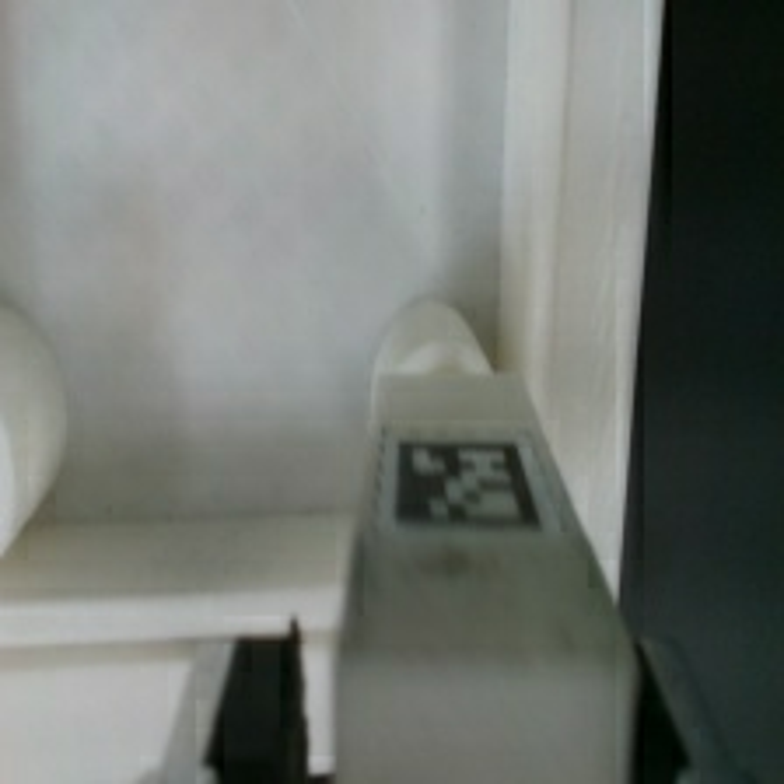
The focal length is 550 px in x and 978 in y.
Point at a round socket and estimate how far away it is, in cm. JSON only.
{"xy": [439, 341], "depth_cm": 13.2}
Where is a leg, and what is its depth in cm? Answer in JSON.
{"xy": [463, 526], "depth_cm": 8.1}
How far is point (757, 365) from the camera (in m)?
0.168
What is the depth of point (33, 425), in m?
0.138
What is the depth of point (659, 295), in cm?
16.2
